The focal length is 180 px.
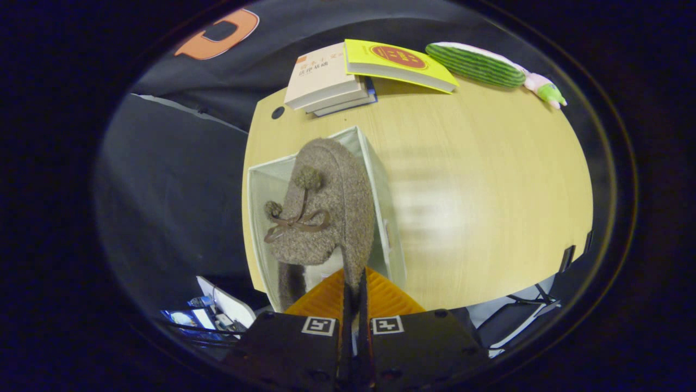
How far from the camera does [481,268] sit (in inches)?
10.54

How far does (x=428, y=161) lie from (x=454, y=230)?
16.5 centimetres

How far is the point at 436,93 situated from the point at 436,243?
413 millimetres

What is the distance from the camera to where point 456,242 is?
11.64 inches

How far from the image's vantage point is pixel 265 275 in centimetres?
22.4

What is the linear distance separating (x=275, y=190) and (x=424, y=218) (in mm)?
280

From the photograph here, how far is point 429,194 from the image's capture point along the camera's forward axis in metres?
0.324

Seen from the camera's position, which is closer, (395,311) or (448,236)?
(395,311)

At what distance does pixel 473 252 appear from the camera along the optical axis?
280mm

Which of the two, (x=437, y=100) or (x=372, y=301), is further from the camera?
(x=437, y=100)

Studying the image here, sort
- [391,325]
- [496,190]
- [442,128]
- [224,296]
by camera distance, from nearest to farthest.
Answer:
[391,325]
[496,190]
[442,128]
[224,296]

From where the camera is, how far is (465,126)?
30.6cm

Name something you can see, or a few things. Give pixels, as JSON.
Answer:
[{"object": "white storage box", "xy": [380, 179]}, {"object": "green plush toy", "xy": [479, 65]}, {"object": "yellow book", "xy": [399, 63]}, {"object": "brown wool slipper", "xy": [326, 207]}]

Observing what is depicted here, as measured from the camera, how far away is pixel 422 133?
34.0 centimetres

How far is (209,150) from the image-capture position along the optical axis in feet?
2.031

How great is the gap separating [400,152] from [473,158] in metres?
0.160

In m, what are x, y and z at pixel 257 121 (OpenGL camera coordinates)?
(-0.366, 0.353, -0.536)

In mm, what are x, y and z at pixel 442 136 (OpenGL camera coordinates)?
(189, 162, -323)
